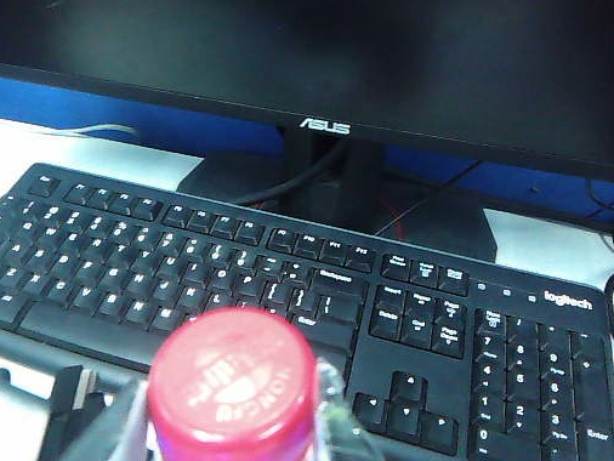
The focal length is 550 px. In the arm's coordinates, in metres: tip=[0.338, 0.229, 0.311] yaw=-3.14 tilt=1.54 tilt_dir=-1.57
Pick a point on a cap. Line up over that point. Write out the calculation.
Cap: pixel (234, 370)
Going straight down, the gripper lands at: (229, 384)
Offset right in the image ≈ 0.001 m
Offset up in the image ≈ 0.003 m
Image right, in the arm's axes = (cos(yaw), sin(yaw)) = (cos(-3.14), sin(-3.14)) = (-1.000, -0.002)
Image up, in the arm's axes = (-sin(yaw), cos(yaw)) = (0.002, -1.000)
Move = offset right × image right + offset up × image up = 0.001 × (-1.000, -0.002) + 0.003 × (0.002, -1.000) = (-0.001, -0.003) m
New position = tip + move = (0.338, 0.229) + (-0.001, -0.003) = (0.337, 0.226) m
Distance to move = √((-0.001)² + (-0.003)²) = 0.003 m
Lined up to begin with (within 0.02 m)? 0.003 < 0.02, so yes
